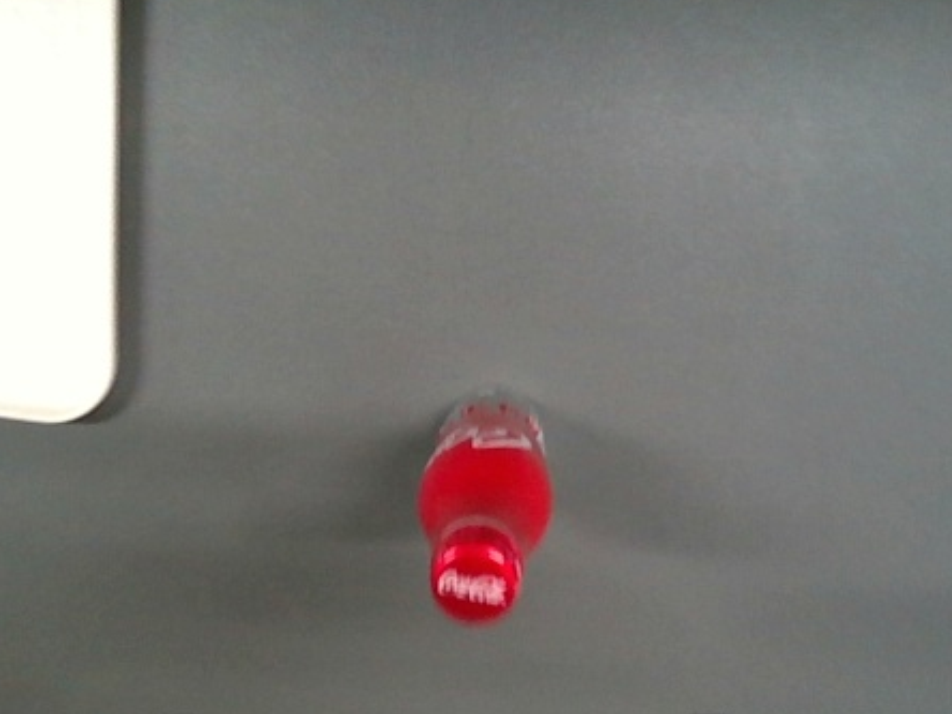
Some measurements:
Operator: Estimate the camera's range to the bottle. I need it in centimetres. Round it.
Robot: 27 centimetres.
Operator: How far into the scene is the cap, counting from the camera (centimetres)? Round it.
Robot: 23 centimetres.
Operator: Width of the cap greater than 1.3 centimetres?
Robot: Yep.
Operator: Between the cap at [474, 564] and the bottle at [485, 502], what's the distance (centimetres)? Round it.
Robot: 4 centimetres.
